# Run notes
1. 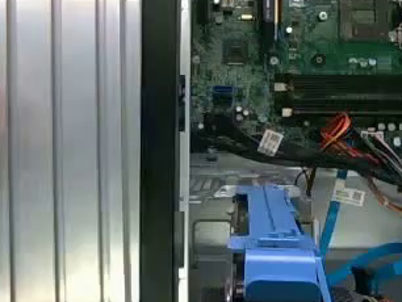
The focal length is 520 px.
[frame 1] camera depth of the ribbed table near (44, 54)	47.3 cm
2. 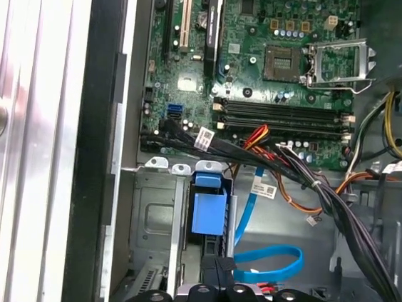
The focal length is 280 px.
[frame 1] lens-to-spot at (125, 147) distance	47.3 cm
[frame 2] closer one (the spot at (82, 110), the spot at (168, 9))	The spot at (82, 110)
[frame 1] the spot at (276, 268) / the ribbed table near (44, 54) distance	40.1 cm
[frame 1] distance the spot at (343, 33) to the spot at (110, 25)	20.5 cm
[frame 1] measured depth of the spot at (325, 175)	43.3 cm
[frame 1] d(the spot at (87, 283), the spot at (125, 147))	12.5 cm
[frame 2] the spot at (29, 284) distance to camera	34.0 cm
